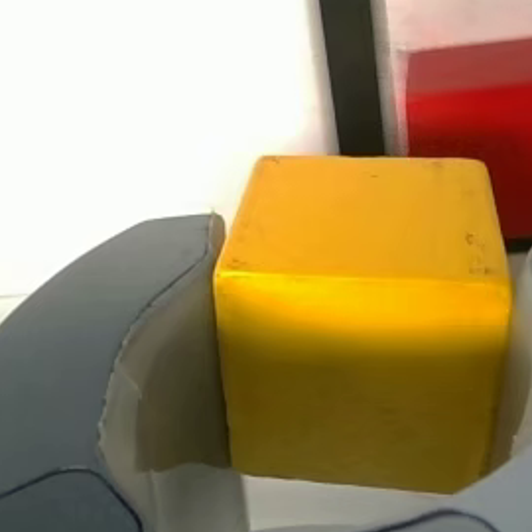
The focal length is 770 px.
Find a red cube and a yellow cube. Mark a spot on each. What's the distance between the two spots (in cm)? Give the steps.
Red cube: at (487, 113), depth ~ 17.7 cm
Yellow cube: at (363, 320), depth ~ 10.1 cm
Offset in the image plane ~ 6.2 cm
Depth offset = 17.7 - 10.1 = 7.6 cm
Total distance = sqrt(offset in the image plane**2 + depth offset**2) = sqrt(6.2**2 + 7.6**2) = 9.8 cm
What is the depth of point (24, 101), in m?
0.25
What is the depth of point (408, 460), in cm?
11.3
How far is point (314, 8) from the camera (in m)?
0.22
